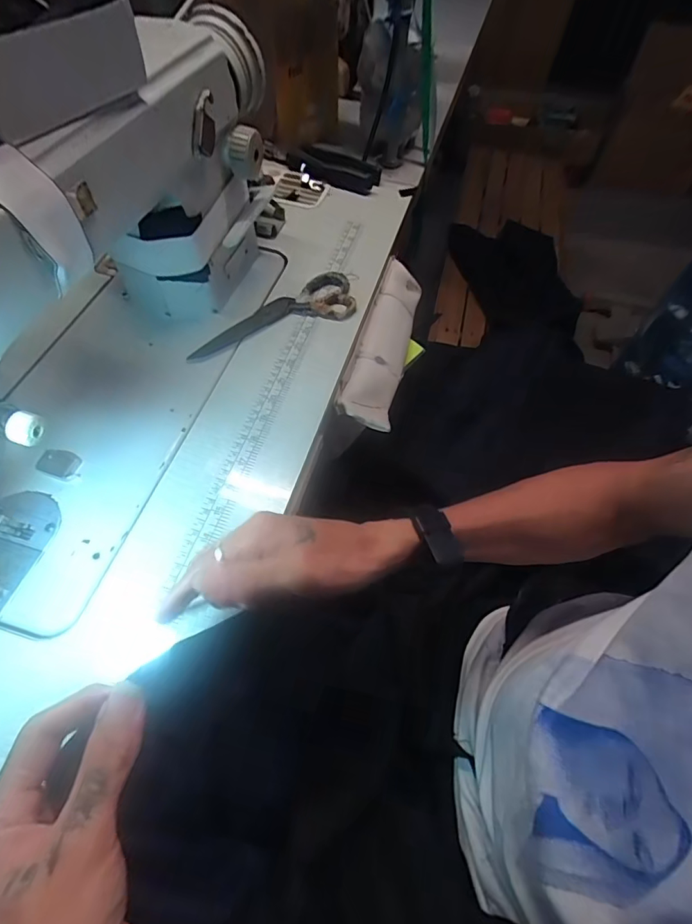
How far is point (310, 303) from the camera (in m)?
0.493
